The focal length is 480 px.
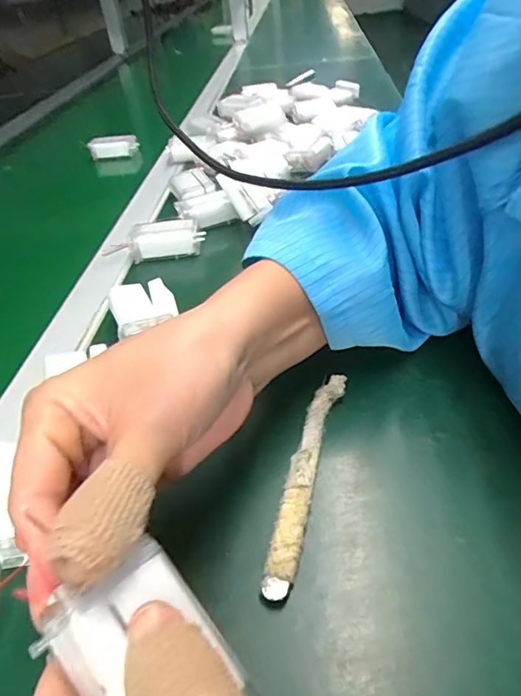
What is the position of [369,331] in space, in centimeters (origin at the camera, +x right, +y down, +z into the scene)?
(5.9, -0.9, 26.0)

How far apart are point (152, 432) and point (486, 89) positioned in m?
0.188

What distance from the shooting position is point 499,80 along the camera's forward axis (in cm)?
19.0

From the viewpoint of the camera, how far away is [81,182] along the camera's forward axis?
0.891 m

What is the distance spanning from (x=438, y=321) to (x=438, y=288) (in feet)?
0.107

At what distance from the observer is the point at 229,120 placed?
666 mm

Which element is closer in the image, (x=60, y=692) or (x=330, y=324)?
(x=60, y=692)

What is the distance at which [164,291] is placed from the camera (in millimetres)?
360

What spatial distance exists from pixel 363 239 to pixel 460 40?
0.404ft

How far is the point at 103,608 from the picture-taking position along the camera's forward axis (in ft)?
0.431

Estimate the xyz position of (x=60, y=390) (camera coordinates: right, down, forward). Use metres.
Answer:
(-0.073, 0.016, 0.175)

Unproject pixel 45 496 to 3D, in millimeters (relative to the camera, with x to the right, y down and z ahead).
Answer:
(-71, 49, 157)

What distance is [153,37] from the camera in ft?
6.285

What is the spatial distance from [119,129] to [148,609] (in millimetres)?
1498

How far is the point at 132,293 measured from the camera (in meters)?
0.358

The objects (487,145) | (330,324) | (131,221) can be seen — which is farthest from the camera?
(131,221)

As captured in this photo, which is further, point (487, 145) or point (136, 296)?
point (136, 296)

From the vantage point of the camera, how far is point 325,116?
0.636m

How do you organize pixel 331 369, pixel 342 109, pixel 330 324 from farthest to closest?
pixel 342 109, pixel 331 369, pixel 330 324

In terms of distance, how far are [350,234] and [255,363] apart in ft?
0.317

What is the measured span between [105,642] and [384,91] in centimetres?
99.9

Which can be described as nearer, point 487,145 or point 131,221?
point 487,145

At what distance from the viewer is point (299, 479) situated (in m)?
0.228
